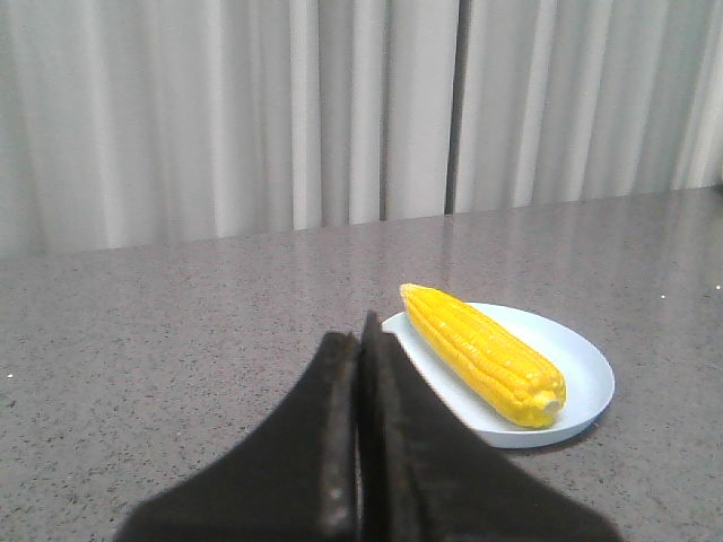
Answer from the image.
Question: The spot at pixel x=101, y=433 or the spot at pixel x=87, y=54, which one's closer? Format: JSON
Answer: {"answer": "spot at pixel x=101, y=433"}

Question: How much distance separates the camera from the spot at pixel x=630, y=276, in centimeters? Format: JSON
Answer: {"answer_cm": 63.8}

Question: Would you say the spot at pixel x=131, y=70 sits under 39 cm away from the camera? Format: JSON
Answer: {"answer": false}

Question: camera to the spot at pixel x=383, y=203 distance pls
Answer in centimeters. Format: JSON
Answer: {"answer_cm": 86.2}

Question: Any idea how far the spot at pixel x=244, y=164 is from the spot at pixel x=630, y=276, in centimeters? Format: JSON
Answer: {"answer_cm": 49.9}

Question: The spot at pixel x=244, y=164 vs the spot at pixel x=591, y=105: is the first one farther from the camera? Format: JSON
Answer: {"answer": false}

